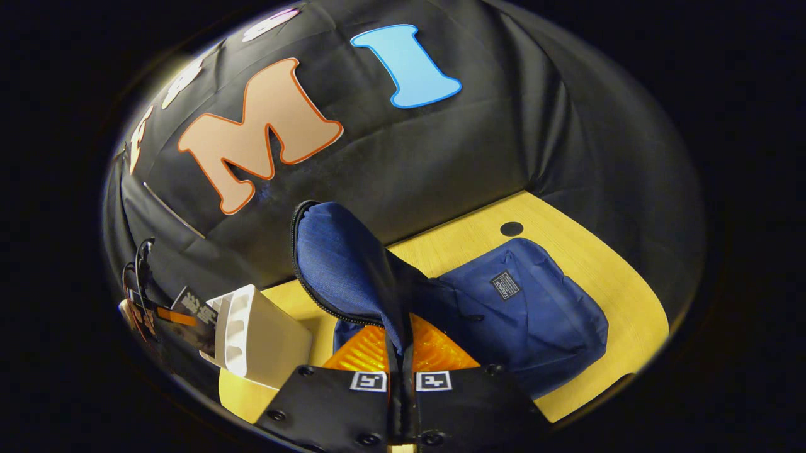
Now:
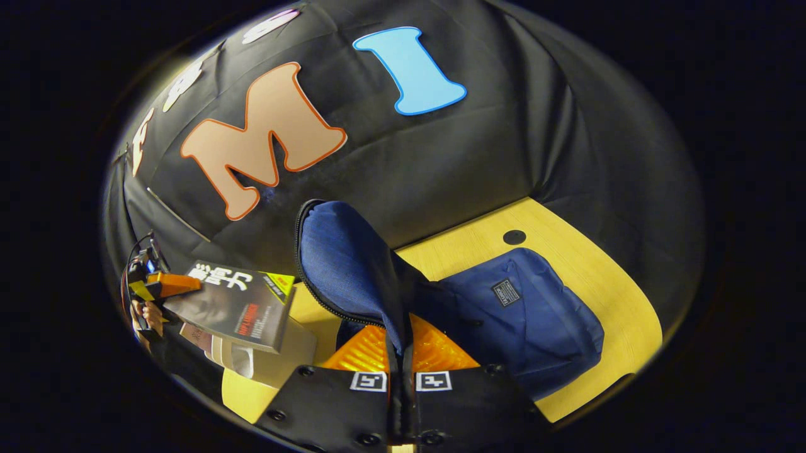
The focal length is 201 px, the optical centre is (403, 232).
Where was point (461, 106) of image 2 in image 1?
[456, 99]
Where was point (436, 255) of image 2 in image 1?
[433, 249]
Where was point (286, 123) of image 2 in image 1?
[283, 116]
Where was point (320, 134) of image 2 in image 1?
[316, 127]
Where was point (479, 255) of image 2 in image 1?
[477, 247]
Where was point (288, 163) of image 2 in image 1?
[283, 156]
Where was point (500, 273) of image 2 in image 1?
[499, 265]
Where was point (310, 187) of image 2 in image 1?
[306, 180]
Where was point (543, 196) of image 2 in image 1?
[539, 189]
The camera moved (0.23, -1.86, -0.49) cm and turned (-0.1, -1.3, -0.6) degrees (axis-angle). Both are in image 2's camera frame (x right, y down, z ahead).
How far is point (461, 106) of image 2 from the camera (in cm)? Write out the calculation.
Same point in image 1: (456, 99)
Lens distortion: too large to triangulate
Depth ≈ 32.5 cm
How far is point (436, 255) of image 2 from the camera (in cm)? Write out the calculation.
Same point in image 1: (433, 249)
Lens distortion: small
Without the rotation = (433, 249) rotated by (0.1, 1.3, 0.6) degrees = (437, 249)
Disparity in y = 249 - 255 = -6 px, too small to triangulate
Depth ≈ 46.4 cm
